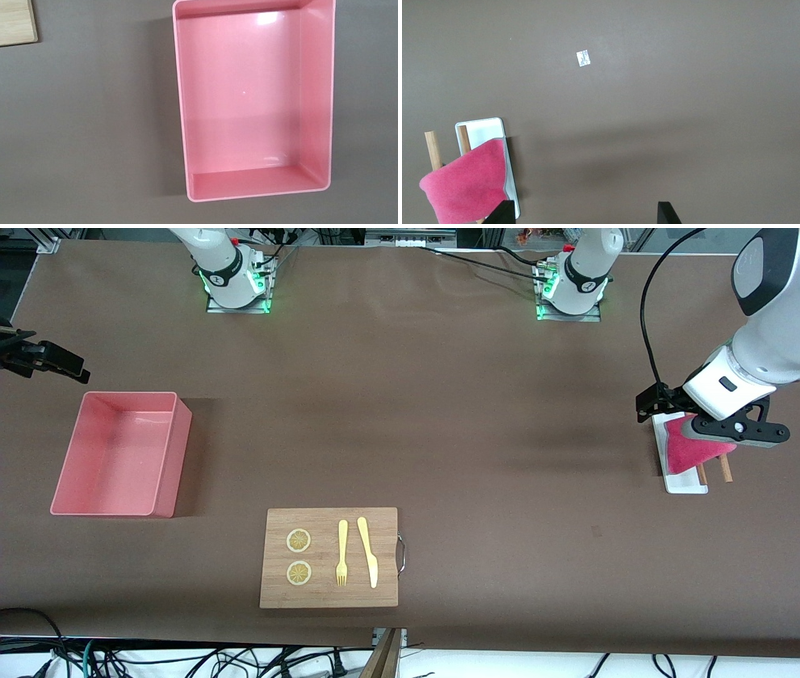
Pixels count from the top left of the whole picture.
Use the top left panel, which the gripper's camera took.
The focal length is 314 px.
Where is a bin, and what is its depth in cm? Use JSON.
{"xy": [317, 85], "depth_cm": 52.0}
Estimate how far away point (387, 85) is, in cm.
58.3
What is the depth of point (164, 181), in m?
0.620
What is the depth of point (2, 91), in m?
0.574
